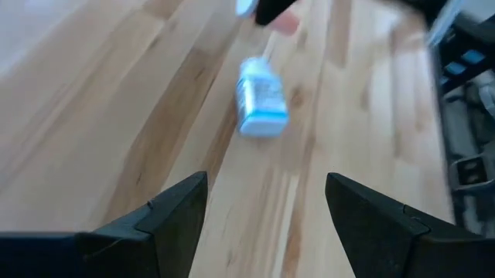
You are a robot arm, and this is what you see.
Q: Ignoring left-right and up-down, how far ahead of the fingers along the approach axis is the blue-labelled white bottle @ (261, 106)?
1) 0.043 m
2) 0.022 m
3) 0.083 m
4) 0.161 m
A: 4) 0.161 m
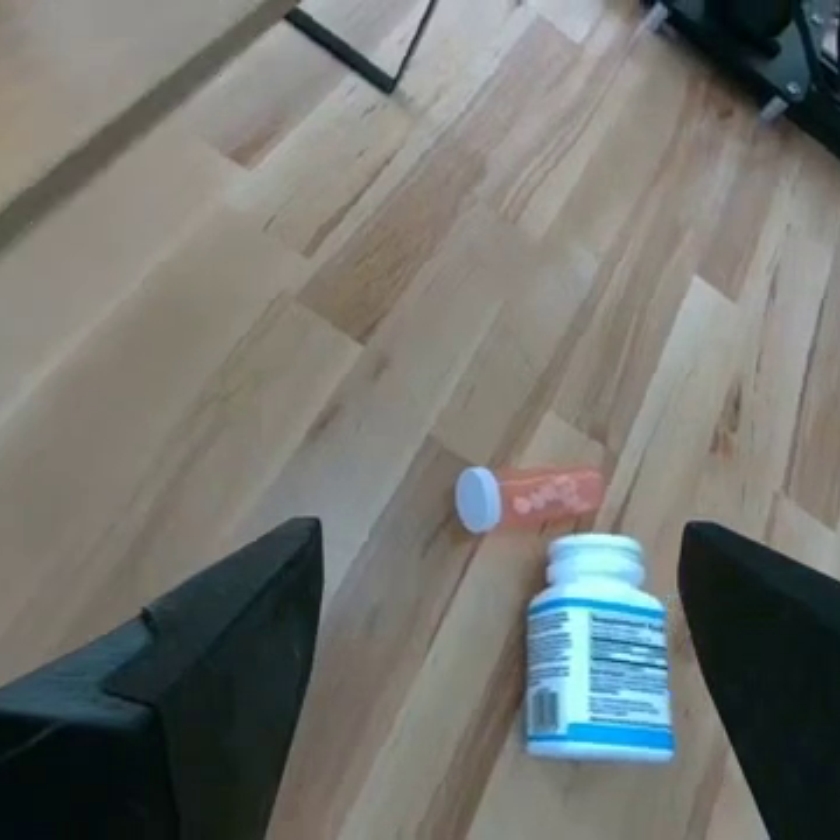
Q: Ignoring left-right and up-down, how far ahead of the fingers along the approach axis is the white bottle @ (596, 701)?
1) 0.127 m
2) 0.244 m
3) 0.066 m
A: 1) 0.127 m
